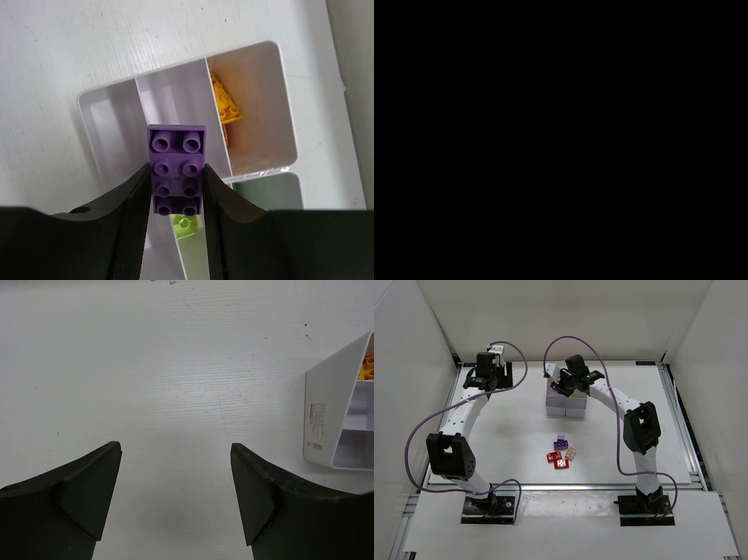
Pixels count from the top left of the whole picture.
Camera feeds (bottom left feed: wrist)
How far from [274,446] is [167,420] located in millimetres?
168

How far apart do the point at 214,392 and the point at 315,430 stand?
151 millimetres

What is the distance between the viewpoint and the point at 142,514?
352mm

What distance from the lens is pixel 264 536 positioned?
0.09 metres

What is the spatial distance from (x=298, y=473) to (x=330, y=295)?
0.28 m

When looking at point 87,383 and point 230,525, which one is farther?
point 87,383

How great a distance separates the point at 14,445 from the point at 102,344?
219mm

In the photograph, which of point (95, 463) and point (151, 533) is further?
point (151, 533)

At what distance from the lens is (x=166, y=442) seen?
0.36 meters

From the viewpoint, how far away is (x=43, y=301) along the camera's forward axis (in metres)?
0.38

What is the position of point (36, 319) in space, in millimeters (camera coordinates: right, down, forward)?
(-244, -172, 381)

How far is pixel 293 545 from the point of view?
6.8 cm

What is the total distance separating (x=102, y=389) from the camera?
1.206 ft

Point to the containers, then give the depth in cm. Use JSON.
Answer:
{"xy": [330, 405], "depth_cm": 27.9}

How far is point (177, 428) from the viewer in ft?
1.17

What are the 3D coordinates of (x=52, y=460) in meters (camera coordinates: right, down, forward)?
(-0.209, 0.061, 0.365)

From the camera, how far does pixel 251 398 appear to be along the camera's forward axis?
1.166 ft

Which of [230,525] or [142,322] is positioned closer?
[230,525]
